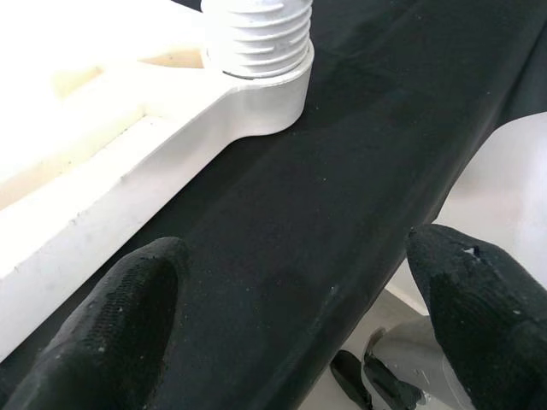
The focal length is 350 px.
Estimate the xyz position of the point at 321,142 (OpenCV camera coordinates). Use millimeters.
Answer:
(26, -37, 203)

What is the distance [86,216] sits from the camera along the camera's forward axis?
130 millimetres

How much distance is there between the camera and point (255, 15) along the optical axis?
153mm

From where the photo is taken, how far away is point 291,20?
15.9 cm

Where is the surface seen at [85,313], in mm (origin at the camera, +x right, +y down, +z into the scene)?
(-36, 20, 64)

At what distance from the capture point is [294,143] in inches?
8.02

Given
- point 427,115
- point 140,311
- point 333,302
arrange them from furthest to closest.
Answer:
point 427,115 → point 333,302 → point 140,311

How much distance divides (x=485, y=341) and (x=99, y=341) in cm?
7.1

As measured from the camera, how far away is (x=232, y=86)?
17.6 centimetres

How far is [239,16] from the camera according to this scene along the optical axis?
0.15 m

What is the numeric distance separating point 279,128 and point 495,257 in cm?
15.2

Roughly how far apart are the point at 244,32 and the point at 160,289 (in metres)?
0.13

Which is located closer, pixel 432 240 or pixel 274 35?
pixel 432 240

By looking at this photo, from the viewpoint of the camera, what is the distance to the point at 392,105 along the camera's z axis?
0.709 ft

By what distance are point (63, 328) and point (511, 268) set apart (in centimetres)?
8.7

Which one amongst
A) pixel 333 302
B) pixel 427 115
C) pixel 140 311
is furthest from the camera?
pixel 427 115

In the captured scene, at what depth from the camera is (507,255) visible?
0.07m

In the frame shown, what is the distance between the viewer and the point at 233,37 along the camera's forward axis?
0.530ft

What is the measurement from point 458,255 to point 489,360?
22 millimetres

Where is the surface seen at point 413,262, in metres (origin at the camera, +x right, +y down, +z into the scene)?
(0.037, 0.016, 0.096)

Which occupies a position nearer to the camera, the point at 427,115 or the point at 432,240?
the point at 432,240

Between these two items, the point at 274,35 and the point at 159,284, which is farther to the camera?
the point at 274,35
